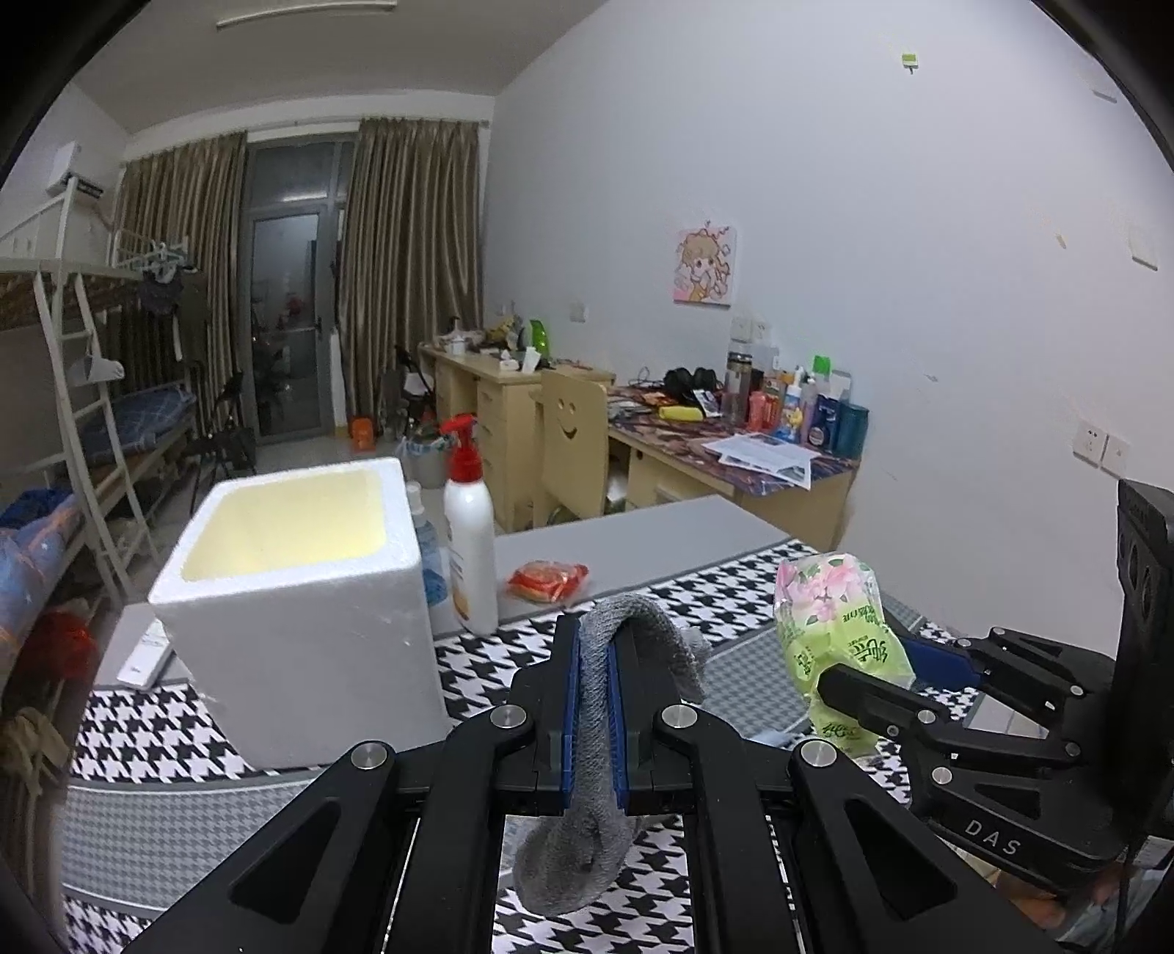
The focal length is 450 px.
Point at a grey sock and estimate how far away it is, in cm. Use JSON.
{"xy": [587, 823], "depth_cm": 9.6}
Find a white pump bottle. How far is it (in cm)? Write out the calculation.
Pixel: (470, 544)
Opposite edges: (447, 527), (493, 523)
Span in the image = sqrt((493 - 447)**2 + (527 - 523)**2) = 46 px
Real span ~ 3.9 cm
Distance from the camera = focal length * real span / span in the image = 450 * 3.9 / 46 = 38.2 cm
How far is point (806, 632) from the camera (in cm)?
16.9
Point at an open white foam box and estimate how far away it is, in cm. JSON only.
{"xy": [308, 609], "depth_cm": 20.2}
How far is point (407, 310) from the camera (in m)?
3.203
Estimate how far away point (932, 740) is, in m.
0.099
